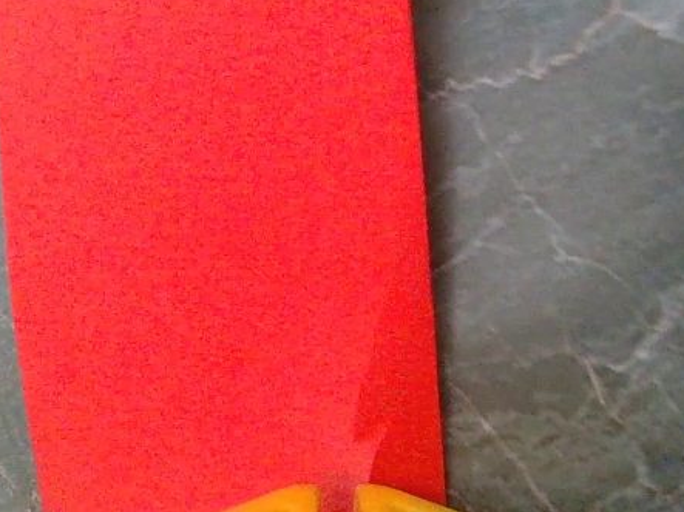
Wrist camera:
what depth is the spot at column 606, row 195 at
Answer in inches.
Around 2.7 in.

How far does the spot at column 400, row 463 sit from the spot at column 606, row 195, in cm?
Just about 4.5 cm.

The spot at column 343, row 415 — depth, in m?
Its depth is about 0.088 m.

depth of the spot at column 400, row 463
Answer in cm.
It's 8.4 cm away.

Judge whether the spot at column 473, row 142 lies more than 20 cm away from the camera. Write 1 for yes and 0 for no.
0

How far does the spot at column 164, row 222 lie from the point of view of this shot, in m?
I'd estimate 0.103 m.

